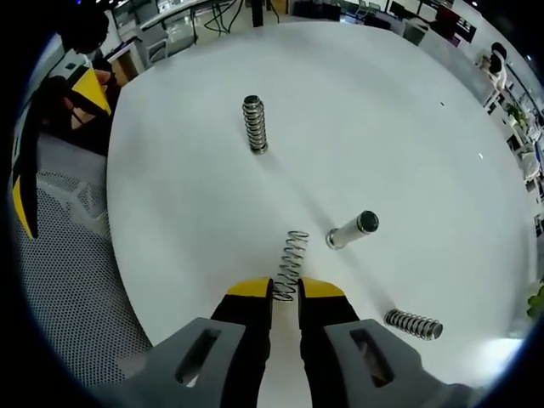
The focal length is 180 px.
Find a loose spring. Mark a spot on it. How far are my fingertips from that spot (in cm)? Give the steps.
Where the fingertips would meet: at (284, 283), depth ≈ 12.5 cm
Loose spring: at (291, 255), depth ≈ 12.9 cm
Ahead = object depth - fingertip depth = 12.9 - 12.5 = 0.4 cm
Right of the fingertips ≈ 0.5 cm
Down from the fingertips ≈ -2.2 cm
Distance = √(ahead² + right² + down²) = √(0.4² + 0.5² + (-2.2)²) = 2.3 cm
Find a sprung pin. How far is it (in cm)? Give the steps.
Location: (255, 122)
Edge pixels: (244, 125), (265, 123)
Apparent span = √((265 - 244)² + (125 - 123)²) = 21 px
Physical span ≈ 1.6 cm
Depth = focal length · physical span / apparent span = 180 · 1.6 / 21 = 13.7 cm
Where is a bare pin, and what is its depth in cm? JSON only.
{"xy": [353, 229], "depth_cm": 8.9}
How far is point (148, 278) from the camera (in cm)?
11.8
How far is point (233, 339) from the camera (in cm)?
4.9
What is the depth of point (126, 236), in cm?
13.1
